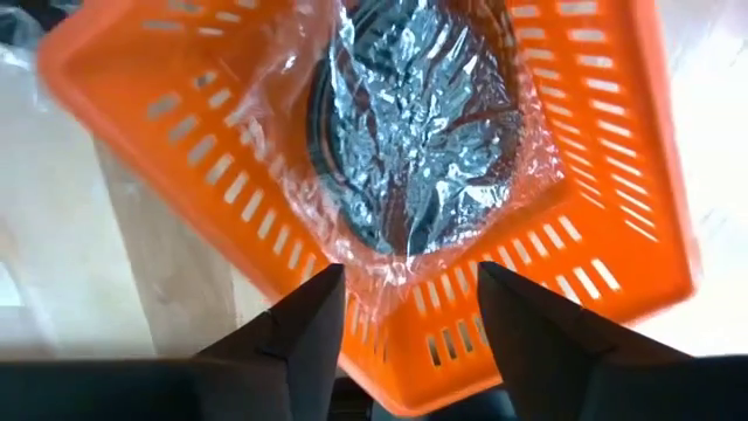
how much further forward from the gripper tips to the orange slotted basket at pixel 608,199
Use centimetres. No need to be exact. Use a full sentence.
Projected onto the approach axis, the distance from the fingertips to the orange slotted basket at pixel 608,199 comes to 3 cm.

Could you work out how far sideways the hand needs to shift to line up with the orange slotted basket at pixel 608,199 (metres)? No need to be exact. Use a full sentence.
The off-center distance of the orange slotted basket at pixel 608,199 from the gripper centerline is 0.07 m right.

